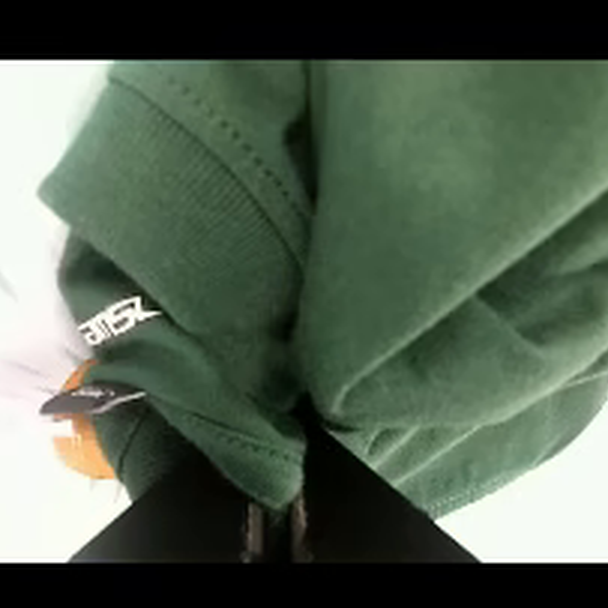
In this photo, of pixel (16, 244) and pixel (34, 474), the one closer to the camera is pixel (16, 244).
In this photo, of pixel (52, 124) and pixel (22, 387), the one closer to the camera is pixel (52, 124).
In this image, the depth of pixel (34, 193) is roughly 11 cm.
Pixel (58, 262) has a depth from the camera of 12 cm.
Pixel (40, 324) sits 12 cm from the camera.
